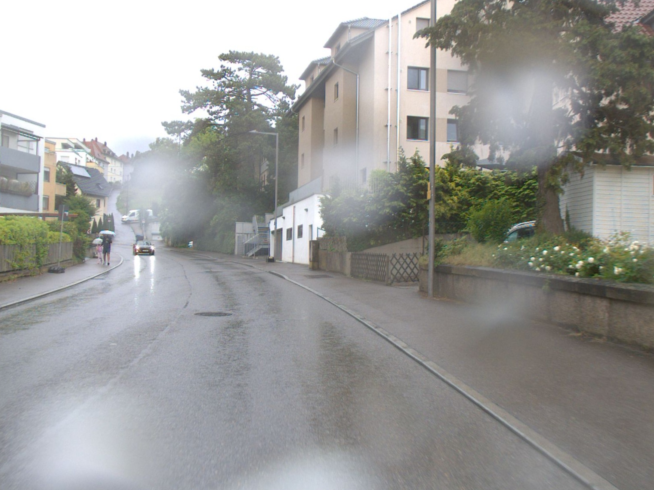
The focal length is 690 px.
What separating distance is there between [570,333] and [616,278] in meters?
1.06

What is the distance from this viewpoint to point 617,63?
47.1 ft

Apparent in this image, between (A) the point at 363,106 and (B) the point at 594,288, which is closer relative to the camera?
(B) the point at 594,288

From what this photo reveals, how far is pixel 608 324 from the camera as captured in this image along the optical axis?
985 cm

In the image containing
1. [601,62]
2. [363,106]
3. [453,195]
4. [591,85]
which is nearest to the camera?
[601,62]

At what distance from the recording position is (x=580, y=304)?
1058 cm

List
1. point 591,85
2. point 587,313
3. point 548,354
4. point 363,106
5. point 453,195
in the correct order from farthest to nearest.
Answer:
point 363,106, point 453,195, point 591,85, point 587,313, point 548,354

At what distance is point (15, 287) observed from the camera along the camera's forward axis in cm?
2067

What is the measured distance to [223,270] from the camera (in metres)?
35.0

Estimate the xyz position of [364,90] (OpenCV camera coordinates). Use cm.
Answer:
(227, -903, 4238)

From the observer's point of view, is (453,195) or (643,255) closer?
(643,255)

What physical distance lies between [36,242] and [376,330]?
1792cm

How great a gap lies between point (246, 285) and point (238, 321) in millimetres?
10175

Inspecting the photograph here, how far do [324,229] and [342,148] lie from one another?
7.83 metres

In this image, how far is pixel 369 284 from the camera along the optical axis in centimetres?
2288

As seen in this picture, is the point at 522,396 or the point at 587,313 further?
the point at 587,313

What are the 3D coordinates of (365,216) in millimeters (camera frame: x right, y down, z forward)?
(1517, -1057, 27251)

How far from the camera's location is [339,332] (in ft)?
38.3

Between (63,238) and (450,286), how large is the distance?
18052 mm

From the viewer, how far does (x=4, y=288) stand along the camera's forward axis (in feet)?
66.1

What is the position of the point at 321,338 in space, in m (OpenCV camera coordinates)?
(-0.09, 1.42, 11.13)

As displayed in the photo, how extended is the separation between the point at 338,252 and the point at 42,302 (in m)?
14.2

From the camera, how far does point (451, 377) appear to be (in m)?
7.81
